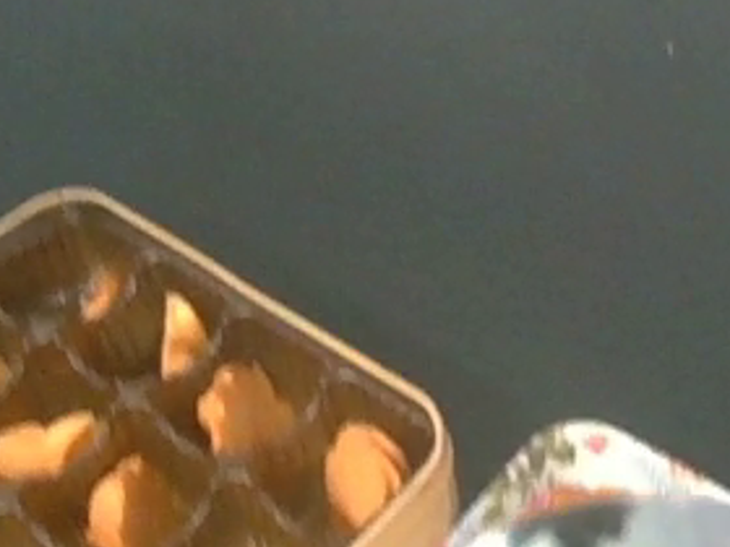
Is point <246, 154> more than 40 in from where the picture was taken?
no

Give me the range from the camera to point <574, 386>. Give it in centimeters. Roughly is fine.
It's 40 cm away.

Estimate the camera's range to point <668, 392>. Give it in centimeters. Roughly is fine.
That's 39 cm.

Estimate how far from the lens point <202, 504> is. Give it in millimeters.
Somewhere near 349 mm.

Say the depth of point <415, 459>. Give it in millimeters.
Around 353 mm.

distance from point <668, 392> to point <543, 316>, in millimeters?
About 57 mm apart.

